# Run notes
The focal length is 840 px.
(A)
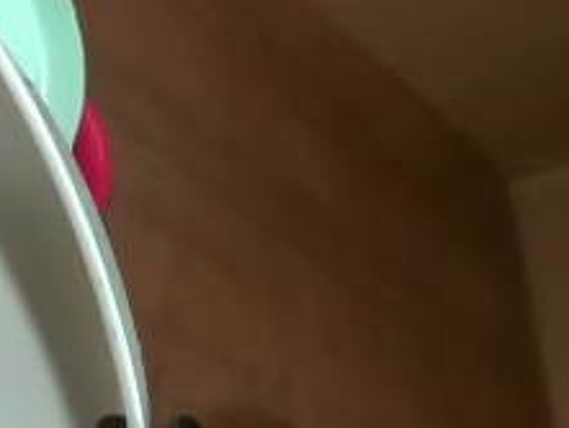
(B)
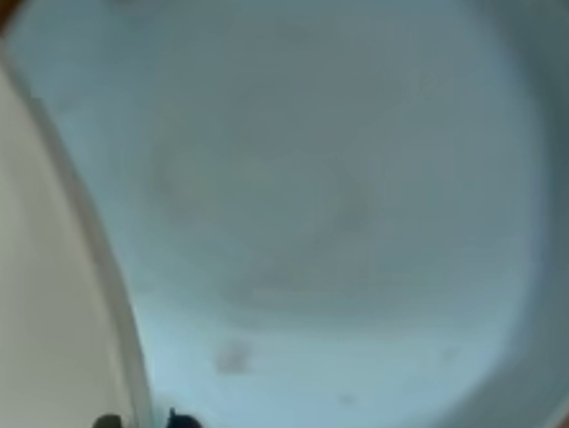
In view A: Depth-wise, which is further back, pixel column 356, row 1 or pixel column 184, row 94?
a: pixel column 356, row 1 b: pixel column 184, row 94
a
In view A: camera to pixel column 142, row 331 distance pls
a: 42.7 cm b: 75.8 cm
a
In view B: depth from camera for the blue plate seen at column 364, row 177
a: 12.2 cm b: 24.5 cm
b
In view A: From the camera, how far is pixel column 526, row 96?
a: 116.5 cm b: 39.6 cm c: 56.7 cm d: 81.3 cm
d
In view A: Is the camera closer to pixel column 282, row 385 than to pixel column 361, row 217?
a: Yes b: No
a
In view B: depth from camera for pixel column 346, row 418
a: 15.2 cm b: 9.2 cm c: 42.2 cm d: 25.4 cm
d
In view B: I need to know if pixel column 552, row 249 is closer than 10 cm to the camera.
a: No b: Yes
a
